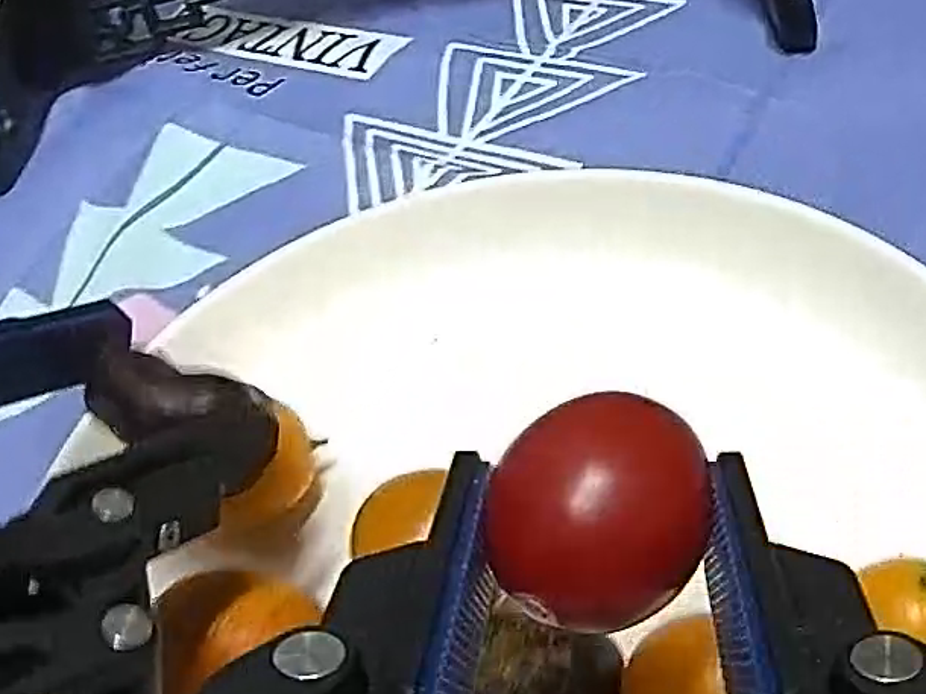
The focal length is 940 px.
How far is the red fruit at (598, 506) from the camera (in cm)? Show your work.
Physical span ≈ 2.9 cm
Opposite edges: (598, 394), (598, 632)
Span in pixels = 632 − 394 = 238 px
Depth = focal length × physical span ÷ span in pixels = 940 × 2.9 ÷ 238 = 11.5 cm
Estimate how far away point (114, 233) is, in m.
0.334
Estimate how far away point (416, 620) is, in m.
0.082
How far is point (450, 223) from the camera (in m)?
0.269
